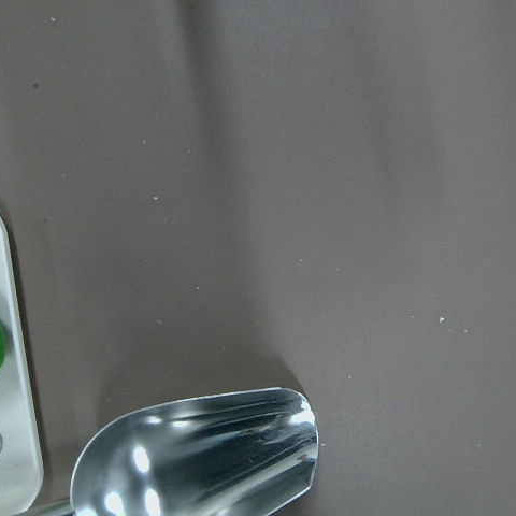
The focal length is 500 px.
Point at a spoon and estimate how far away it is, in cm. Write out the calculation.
Position in the image: (234, 454)
Edge pixels: (82, 452), (317, 452)
Size in pixels = 317 - 82 = 235 px
True size ≈ 14.2 cm
Distance = focal length × true size / size in pixels = 500 × 14.2 / 235 = 30.2 cm
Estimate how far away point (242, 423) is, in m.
0.32
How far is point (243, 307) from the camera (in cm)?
32.6
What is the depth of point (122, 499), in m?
0.30
